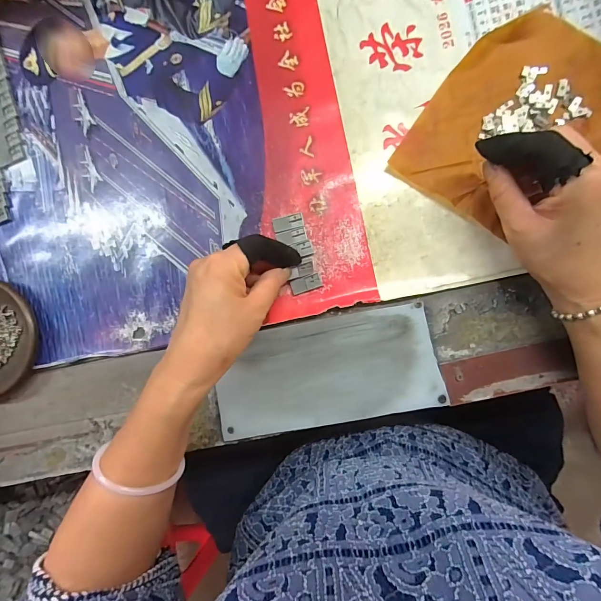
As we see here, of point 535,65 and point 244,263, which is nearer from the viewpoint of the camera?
point 244,263

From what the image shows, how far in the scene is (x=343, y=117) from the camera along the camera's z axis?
330mm

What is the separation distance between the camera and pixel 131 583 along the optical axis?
0.873 feet

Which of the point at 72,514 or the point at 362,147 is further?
the point at 362,147

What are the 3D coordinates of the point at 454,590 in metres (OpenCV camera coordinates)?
(0.085, 0.160, 0.198)

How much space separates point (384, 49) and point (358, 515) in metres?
0.388

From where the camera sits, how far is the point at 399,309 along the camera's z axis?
0.316 metres

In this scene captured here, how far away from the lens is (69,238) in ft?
1.165

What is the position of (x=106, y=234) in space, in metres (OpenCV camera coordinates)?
(-0.190, -0.064, 0.352)

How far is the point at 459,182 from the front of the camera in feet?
1.038

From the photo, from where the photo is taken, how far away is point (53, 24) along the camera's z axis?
0.356 metres

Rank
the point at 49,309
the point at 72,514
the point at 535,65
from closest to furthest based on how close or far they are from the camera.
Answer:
1. the point at 72,514
2. the point at 535,65
3. the point at 49,309

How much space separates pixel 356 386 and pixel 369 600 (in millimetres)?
151

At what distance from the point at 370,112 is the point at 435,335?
8.33 inches

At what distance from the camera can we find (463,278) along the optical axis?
31.5 cm

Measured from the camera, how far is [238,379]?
1.078 feet

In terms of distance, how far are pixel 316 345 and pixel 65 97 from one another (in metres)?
0.347

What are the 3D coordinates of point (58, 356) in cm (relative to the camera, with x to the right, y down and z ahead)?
(-23.7, 5.5, 35.3)

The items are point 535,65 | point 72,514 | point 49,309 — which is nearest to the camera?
point 72,514

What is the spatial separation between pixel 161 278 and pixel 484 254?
296 mm

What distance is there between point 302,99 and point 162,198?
16.1cm

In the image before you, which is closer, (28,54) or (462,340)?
(462,340)

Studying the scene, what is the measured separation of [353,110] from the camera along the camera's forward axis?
1.081 feet
